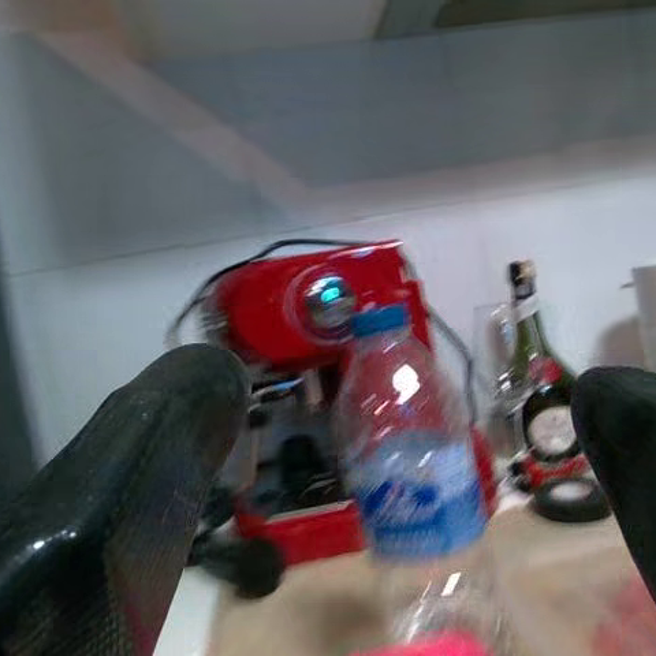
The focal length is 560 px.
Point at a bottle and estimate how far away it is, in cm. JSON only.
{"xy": [401, 417], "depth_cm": 26.3}
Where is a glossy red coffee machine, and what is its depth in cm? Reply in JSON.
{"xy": [282, 310], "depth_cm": 50.0}
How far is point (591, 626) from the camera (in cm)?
28.2
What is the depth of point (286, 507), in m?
0.55
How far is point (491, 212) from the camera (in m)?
0.78
